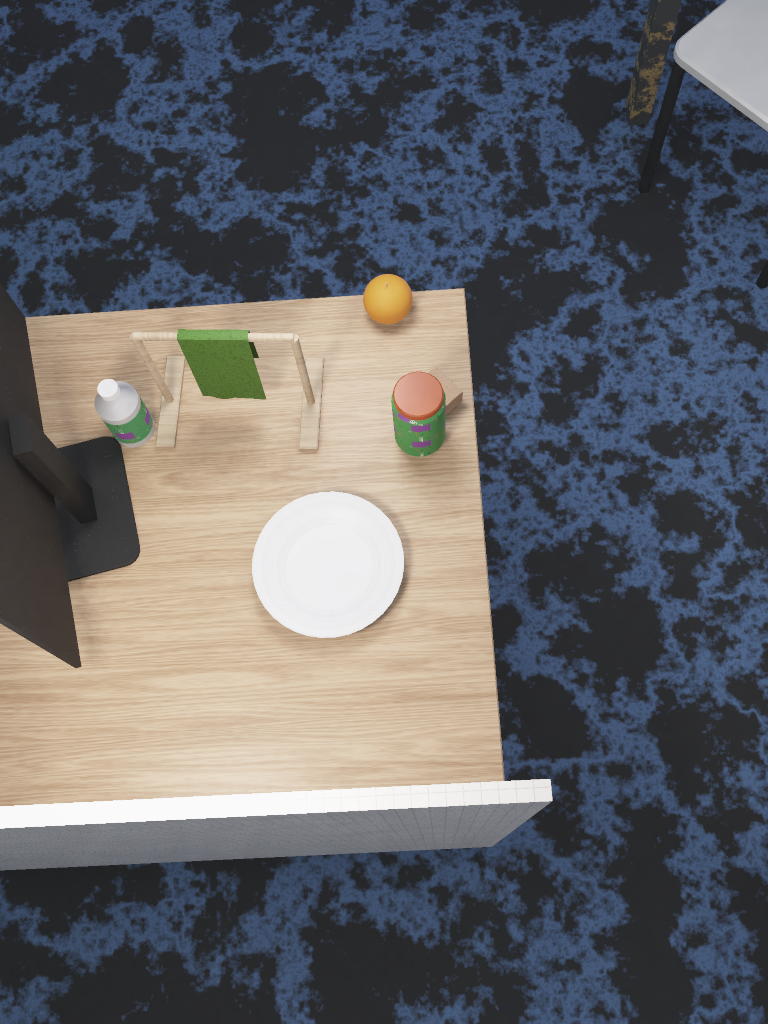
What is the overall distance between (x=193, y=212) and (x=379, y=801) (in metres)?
2.020

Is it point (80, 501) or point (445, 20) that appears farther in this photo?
point (445, 20)

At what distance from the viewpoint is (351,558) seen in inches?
61.03

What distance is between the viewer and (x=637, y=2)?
2786mm

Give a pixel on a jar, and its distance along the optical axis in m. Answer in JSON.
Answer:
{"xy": [419, 413], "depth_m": 1.471}

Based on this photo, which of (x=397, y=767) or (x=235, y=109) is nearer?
(x=397, y=767)

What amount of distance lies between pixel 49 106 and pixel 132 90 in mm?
226

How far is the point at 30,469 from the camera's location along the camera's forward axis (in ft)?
4.523

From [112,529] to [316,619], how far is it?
1.142 ft

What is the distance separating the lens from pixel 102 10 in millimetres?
2874

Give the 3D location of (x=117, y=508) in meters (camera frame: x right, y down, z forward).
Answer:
(-0.410, -0.005, 1.591)

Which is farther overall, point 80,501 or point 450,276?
point 450,276

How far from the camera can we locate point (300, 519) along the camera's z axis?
1.567 meters

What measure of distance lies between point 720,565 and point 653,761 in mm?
453

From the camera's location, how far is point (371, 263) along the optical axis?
100.43 inches

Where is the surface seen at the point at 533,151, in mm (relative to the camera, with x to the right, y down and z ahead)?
(381, -920, 2639)

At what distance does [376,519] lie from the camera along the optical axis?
1.553 metres

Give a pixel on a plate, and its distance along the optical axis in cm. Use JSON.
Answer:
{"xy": [328, 564], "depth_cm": 154.9}

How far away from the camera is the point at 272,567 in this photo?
1.544m
